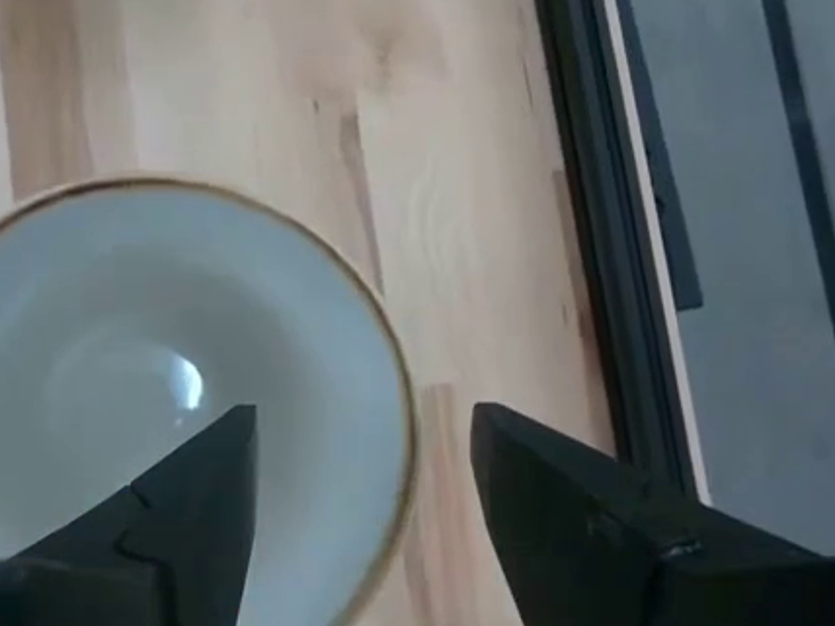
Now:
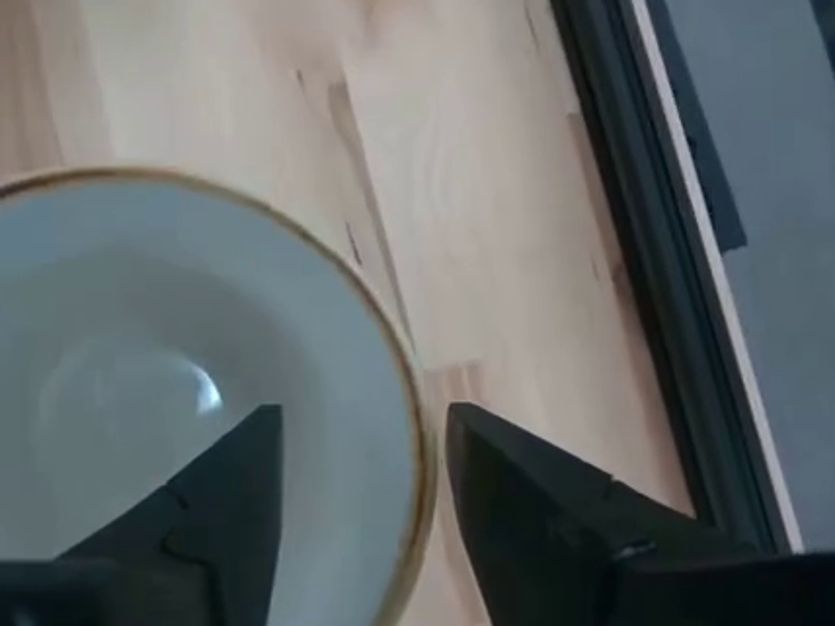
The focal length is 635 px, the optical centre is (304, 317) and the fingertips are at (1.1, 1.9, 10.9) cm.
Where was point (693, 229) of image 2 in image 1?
[654, 284]
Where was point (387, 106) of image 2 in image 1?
[393, 145]
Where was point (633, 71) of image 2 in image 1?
[612, 131]
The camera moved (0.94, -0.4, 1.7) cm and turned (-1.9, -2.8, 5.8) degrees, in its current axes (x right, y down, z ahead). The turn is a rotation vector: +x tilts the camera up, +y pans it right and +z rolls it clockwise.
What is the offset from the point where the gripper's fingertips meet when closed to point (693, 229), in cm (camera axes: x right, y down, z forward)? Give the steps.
In image 1: (654, 284)
Lens distortion: small
Without the rotation = (654, 284) rotated by (1.9, 2.8, -5.8) degrees = (690, 224)
Shift in y = 224 − 229 = -5 px, too small to triangulate
Estimated depth ≈ 23.9 cm
Right of the camera ≈ 14.8 cm
Down from the camera ≈ -3.4 cm
Offset = (right, down, depth) − fingertips = (14.8, -3.4, 23.9) − (1.1, 1.9, 10.9) = (13.7, -5.3, 13.0) cm
Between the fingers? no
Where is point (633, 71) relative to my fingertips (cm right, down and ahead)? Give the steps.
In image 1: (612, 131)
Lens distortion: small
Without the rotation = (612, 131) rotated by (1.9, 2.8, -5.8) degrees = (633, 70)
Shift in y = 70 − 71 = -1 px, too small to triangulate
Estimated depth ≈ 24.8 cm
Right of the camera ≈ 13.0 cm
Down from the camera ≈ -9.8 cm
Offset = (right, down, depth) − fingertips = (13.0, -9.8, 24.8) − (1.1, 1.9, 10.9) = (11.9, -11.7, 13.9) cm
Between the fingers? no
